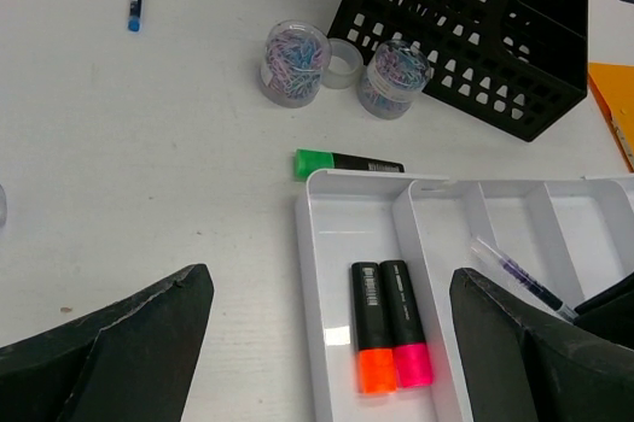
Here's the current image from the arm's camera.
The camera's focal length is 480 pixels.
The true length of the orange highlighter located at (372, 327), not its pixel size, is 10.3cm.
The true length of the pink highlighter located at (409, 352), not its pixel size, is 10.4cm.
